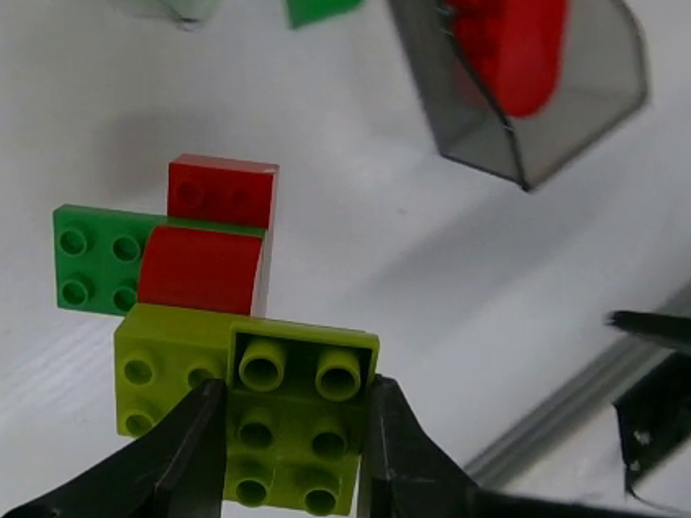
[request] Given the yellow-green brick at pixel (303, 366) and the red brick at pixel (202, 268), return the one farther from the camera.
[1] the yellow-green brick
[2] the red brick
[reply] 2
[request] Not the length, the width: how wide is the red brick at pixel (202, 268)?
[1] 0.01 meters
[2] 0.03 meters
[reply] 2
[request] How far is the yellow-green brick at pixel (303, 366) away from the green plate at pixel (100, 258)?
[1] 0.08 meters
[2] 0.03 meters
[3] 0.05 meters
[reply] 1
[request] Of the green plate and the dark grey bin, which has the smaller depth?
[1] the dark grey bin
[2] the green plate
[reply] 2
